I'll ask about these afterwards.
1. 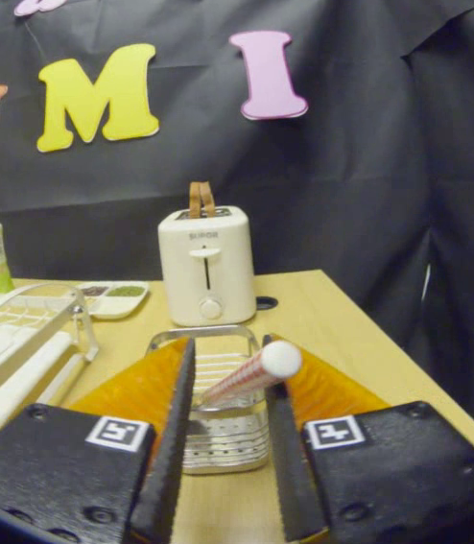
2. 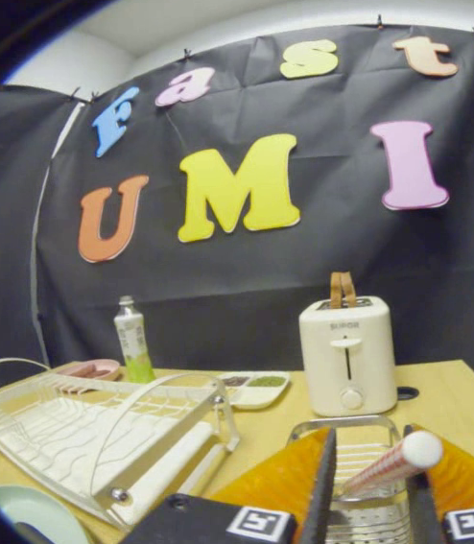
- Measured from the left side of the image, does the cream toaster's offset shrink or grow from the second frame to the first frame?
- Shrink.
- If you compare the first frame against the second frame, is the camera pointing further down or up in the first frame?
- Down.
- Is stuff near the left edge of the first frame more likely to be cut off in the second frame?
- No.
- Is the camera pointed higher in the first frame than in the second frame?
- No.
